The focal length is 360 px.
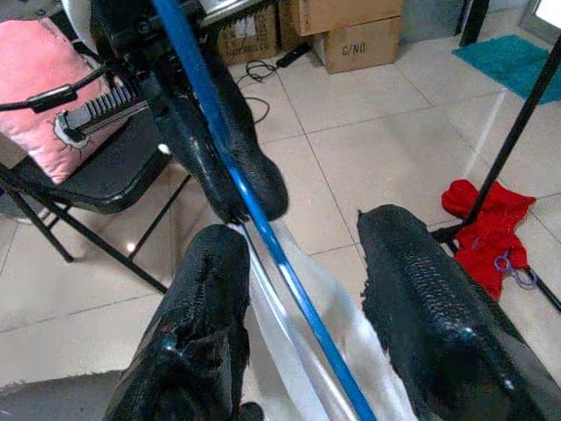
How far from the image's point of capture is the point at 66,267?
1.11m

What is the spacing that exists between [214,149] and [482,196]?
840 mm

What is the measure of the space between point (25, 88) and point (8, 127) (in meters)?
0.09

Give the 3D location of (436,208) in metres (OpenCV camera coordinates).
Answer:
(0.458, 0.008, 1.043)

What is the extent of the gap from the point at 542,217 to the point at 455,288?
1.14m

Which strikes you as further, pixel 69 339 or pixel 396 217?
pixel 69 339

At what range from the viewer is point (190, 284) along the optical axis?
6.8 centimetres

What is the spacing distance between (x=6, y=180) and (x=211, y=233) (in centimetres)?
93.6

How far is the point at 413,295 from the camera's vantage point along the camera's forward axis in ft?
0.21

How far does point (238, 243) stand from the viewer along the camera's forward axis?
0.09m

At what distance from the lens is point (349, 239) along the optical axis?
1.01 m

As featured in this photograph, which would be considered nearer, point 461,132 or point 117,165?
point 117,165

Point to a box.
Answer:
[359,39]

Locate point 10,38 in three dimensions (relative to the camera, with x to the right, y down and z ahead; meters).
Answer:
(-0.557, -0.343, 0.724)

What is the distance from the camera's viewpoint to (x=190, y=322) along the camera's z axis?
2.40 inches

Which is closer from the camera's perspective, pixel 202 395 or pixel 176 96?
pixel 202 395

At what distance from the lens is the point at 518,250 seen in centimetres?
87.2

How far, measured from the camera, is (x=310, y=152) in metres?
1.26
